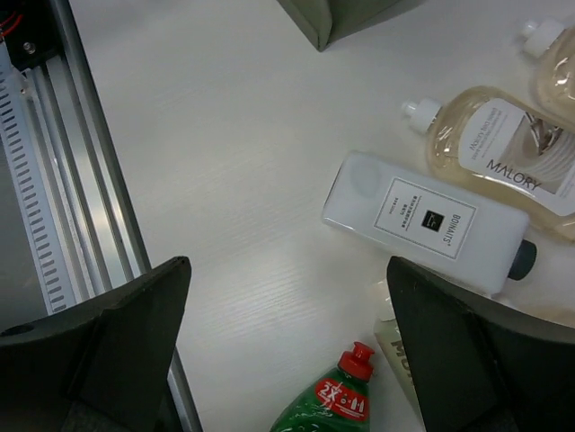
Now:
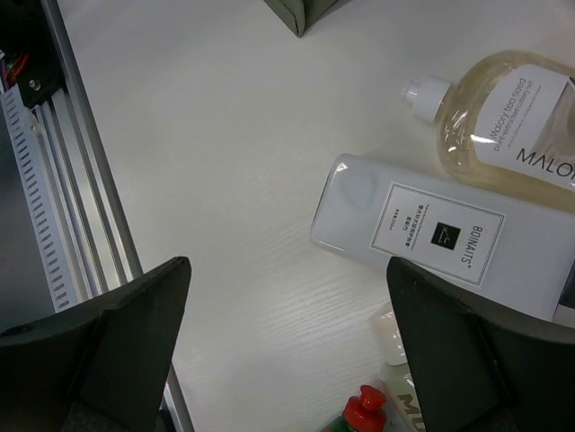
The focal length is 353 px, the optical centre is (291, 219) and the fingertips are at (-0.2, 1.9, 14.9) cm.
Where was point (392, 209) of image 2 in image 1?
[393, 197]
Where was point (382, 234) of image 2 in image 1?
[383, 217]
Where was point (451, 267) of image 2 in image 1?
[435, 245]
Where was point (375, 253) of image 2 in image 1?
[377, 231]
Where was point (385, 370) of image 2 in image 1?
[378, 325]
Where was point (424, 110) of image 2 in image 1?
[418, 122]
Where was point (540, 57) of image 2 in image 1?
[506, 94]
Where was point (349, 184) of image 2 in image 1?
[358, 176]
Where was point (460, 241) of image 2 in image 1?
[443, 225]
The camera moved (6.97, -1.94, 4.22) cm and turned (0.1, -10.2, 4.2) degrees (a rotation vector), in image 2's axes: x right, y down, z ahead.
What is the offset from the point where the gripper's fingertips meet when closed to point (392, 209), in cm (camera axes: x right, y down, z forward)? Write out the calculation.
In image 1: (393, 197)
Lens distortion: small
Corrected for the turn = (393, 197) rotated by (-0.1, 10.2, -4.2) degrees = (463, 186)
Parallax in x = 463 - 392 = 71 px
Pixels from centre = 463 - 291 = 172 px
Depth = (focal length * move right - pixels from centre * move ahead) / parallax = (353 * 6.97 - 172 * 4.22) / 71 = (2460.41 - 725.84) / 71 = 1734.57 / 71 = 24.4 cm
Right of the camera = (x - centre x) * depth / focal length = (392 - 291) * 24.4 / 353 = 7.0 cm
Down from the camera = (y - centre y) * depth / focal length = (209 - 219) * 24.4 / 353 = -0.7 cm
Offset = (right, down, depth) - fingertips = (7.0, -0.7, 24.4) - (-0.2, 1.9, 14.9) = (7.2, -2.6, 9.5) cm
Is that point where the fingertips would close? no
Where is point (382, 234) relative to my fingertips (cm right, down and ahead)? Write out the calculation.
In image 1: (383, 217)
Lens distortion: small
Corrected for the turn = (383, 217) rotated by (-0.1, 10.2, -4.2) degrees = (454, 208)
Parallax in x = 454 - 382 = 72 px
Pixels from centre = 454 - 291 = 163 px
Depth = (focal length * move right - pixels from centre * move ahead) / parallax = (353 * 6.97 - 163 * 4.22) / 72 = (2460.41 - 687.86) / 72 = 1772.55 / 72 = 24.6 cm
Right of the camera = (x - centre x) * depth / focal length = (382 - 291) * 24.6 / 353 = 6.3 cm
Down from the camera = (y - centre y) * depth / focal length = (234 - 219) * 24.6 / 353 = 1.0 cm
Offset = (right, down, depth) - fingertips = (6.3, 1.0, 24.6) - (-0.2, 1.9, 14.9) = (6.5, -0.9, 9.7) cm
Is that point where the fingertips would close? no
